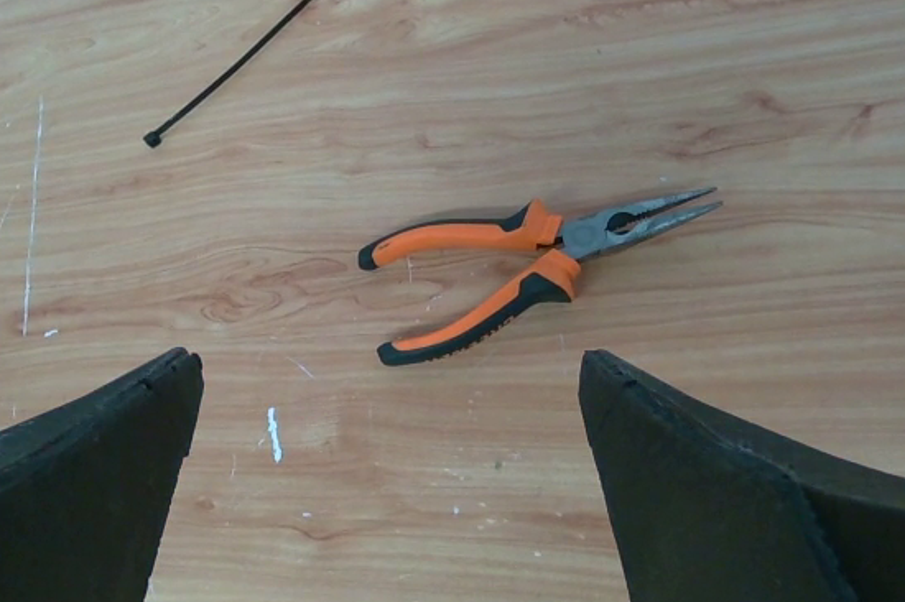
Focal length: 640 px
In this picture, the black strip seen at (153, 137) is left of the gripper or right?
Answer:
left
Say whether the pliers is left of the gripper. Reply YES or NO.
Answer:
NO
What forward advance puts the fingertips level with the black strip seen at (153, 137)? No need to be exact. Write numbers in words.
Answer:
twenty-three centimetres
How much further along its pointing direction must the tool tip go to reach the level of the pliers? No need to be exact. Write numbers in words.
Answer:
eleven centimetres
